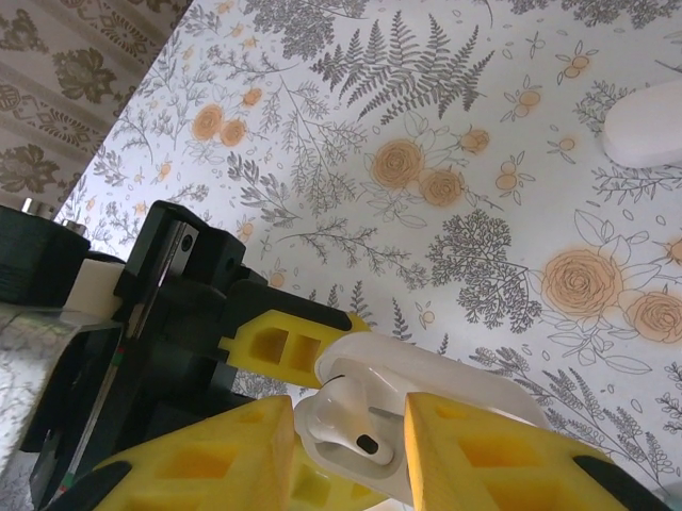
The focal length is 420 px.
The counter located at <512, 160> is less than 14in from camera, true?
Yes
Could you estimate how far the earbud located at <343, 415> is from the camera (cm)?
Roughly 10.4cm
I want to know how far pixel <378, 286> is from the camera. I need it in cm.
Roughly 29.4cm
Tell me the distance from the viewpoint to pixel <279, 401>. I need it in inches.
Roughly 3.3in
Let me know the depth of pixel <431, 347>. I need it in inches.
Roughly 10.6in
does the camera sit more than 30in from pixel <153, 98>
No
